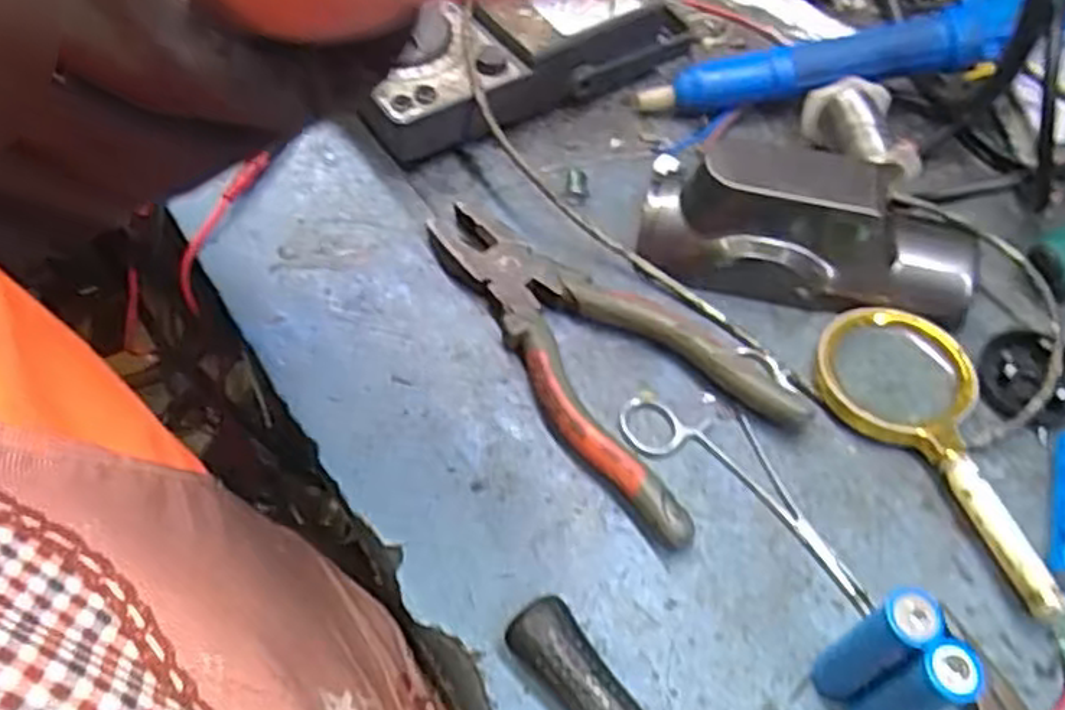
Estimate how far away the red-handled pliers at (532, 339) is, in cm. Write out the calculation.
Edge pixels: (428, 221), (808, 421)
True span across the line of sight ≈ 19.1 cm
Span in the image = √((808 - 428)² + (421 - 221)²) = 429 px
Focal length ≈ 930 px
Depth = focal length · true span / span in the image = 930 · 19.1 / 429 = 41.4 cm
